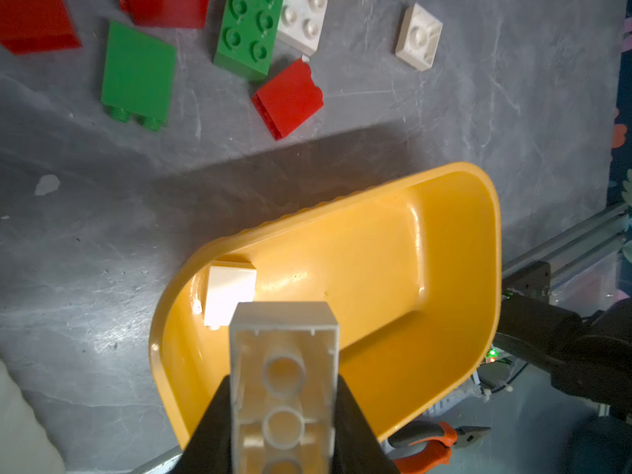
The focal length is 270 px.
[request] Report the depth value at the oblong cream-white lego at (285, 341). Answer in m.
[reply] 0.065 metres
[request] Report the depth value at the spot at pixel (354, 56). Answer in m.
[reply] 0.206 metres
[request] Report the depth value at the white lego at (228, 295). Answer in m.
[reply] 0.170 metres
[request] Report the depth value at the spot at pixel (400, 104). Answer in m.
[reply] 0.232 metres
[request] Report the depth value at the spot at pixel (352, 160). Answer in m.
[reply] 0.218 metres
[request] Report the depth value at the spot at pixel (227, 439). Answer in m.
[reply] 0.069 metres
